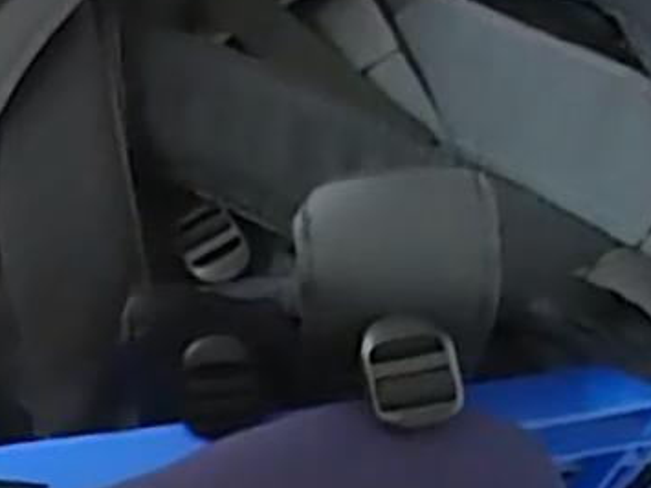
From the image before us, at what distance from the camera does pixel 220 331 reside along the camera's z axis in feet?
1.478

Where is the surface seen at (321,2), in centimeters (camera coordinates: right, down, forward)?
(-0.2, -11.4, 58.5)

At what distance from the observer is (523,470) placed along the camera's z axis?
1.255ft

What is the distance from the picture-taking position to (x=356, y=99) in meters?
0.570

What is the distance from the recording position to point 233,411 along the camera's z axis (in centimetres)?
45.7

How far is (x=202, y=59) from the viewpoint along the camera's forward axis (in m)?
0.560

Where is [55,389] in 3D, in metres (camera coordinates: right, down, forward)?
(-0.113, 0.061, 0.505)

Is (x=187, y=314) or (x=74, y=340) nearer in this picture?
(x=187, y=314)

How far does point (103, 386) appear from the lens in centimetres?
50.2

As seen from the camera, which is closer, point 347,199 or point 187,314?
point 347,199

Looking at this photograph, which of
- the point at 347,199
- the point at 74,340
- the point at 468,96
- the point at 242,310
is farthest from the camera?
the point at 468,96

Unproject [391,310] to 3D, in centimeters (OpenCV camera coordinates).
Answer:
(2.2, 2.3, 41.6)

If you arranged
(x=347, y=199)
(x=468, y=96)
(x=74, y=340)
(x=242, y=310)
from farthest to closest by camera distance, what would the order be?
(x=468, y=96), (x=74, y=340), (x=242, y=310), (x=347, y=199)

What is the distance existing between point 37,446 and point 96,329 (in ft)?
0.231

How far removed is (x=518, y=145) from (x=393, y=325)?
0.530 ft

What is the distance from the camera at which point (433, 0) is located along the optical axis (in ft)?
1.949

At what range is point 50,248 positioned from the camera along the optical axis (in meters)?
0.505

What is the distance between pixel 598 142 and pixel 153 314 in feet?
0.697

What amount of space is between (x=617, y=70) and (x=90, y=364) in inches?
10.28

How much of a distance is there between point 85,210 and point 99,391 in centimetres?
7.7

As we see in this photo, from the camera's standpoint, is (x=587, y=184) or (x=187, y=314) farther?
(x=587, y=184)

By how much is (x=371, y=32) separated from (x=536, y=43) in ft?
0.252

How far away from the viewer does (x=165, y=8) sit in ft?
1.863
